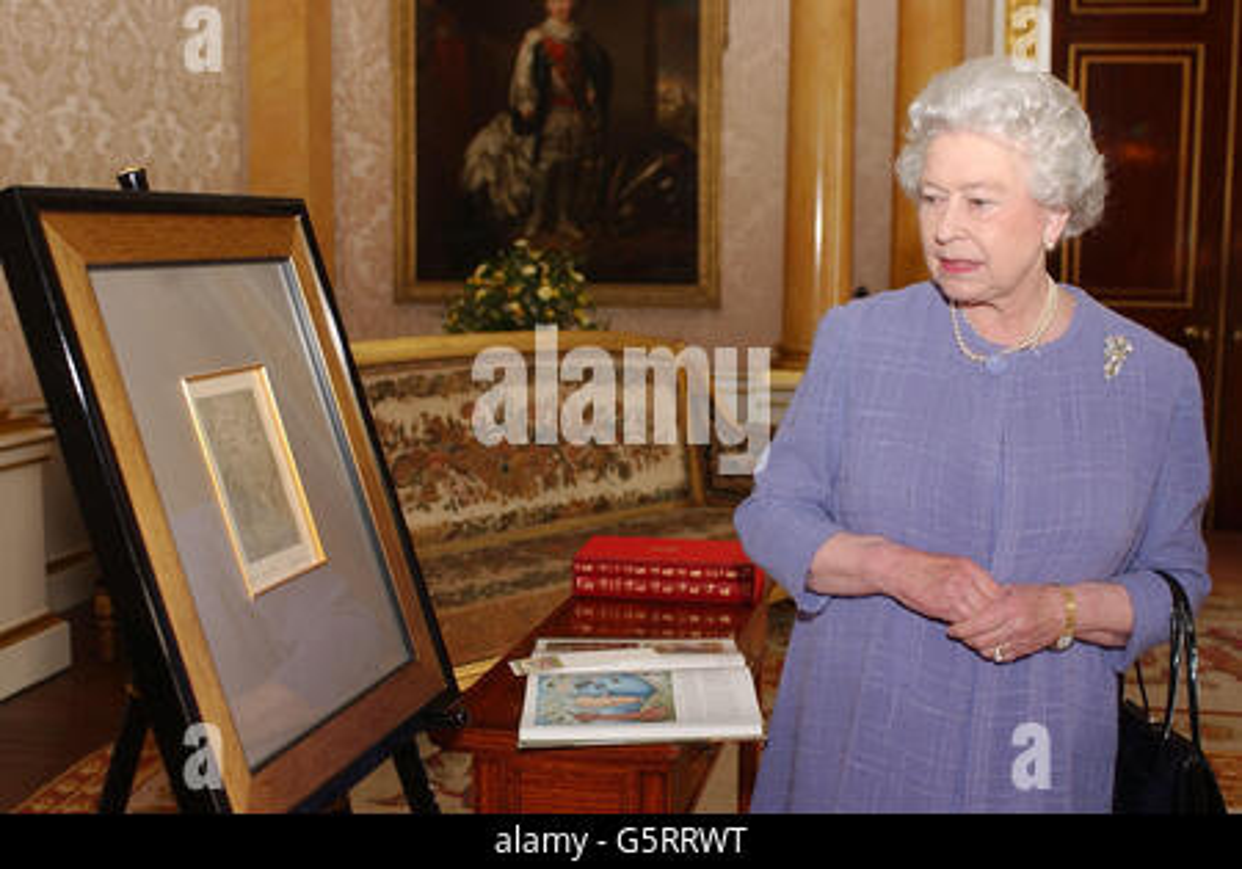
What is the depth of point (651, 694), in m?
1.976
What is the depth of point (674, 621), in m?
2.637
